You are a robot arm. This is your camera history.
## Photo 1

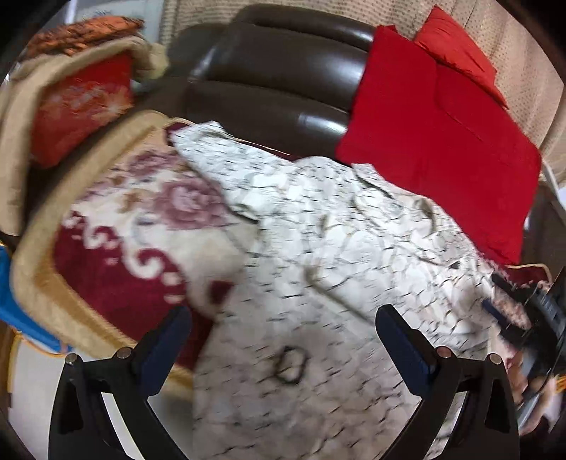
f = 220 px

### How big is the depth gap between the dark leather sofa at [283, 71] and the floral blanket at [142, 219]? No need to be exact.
20cm

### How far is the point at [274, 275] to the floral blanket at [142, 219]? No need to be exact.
24cm

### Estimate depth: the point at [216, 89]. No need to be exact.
54cm

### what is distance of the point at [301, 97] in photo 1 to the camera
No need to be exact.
53cm

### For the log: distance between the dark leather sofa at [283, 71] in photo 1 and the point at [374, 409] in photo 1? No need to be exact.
78cm

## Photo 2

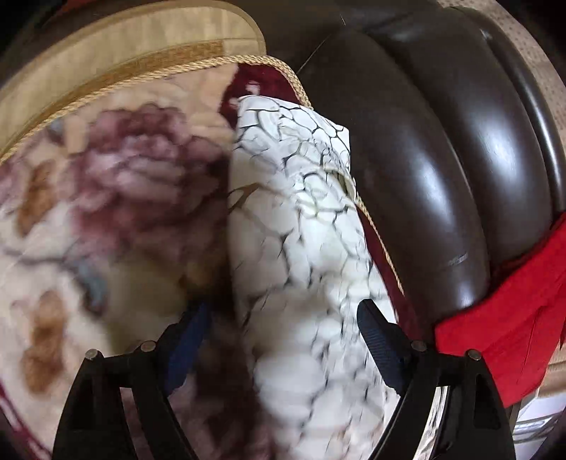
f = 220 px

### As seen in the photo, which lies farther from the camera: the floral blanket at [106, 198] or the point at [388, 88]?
The point at [388, 88]

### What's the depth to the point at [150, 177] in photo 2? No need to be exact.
15cm

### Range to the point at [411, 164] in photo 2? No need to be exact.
26cm

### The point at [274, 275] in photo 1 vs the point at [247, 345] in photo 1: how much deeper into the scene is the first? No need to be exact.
5cm

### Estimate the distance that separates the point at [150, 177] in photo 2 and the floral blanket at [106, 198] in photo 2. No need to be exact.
4cm

